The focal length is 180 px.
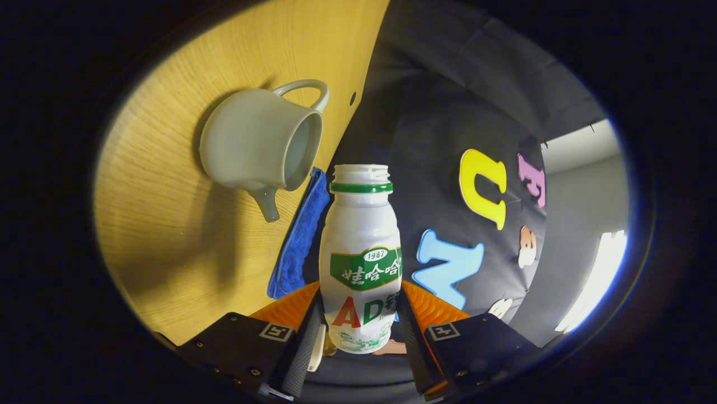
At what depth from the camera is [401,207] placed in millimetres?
449

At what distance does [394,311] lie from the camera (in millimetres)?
101

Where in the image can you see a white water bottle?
(361, 247)

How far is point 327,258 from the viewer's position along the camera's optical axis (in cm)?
8.8

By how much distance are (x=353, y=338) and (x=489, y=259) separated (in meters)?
0.57

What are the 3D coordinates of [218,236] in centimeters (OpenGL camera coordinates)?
(-15.6, -3.8, -15.0)

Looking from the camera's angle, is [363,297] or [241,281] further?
[241,281]

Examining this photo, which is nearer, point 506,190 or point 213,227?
point 213,227

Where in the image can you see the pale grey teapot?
(257,143)

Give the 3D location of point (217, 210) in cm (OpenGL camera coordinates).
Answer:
(-14.5, -0.4, -14.1)

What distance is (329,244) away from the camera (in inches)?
3.45

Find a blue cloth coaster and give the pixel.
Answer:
(299,235)

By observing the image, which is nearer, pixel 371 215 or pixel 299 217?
pixel 371 215

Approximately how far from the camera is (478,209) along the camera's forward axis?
1.527 ft

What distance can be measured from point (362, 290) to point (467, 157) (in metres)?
0.58

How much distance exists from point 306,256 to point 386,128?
0.48 m

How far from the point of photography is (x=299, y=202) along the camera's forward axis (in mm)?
366

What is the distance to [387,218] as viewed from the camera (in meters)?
0.09

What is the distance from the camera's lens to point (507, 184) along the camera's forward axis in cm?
51.0

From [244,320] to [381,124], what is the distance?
1.921 feet
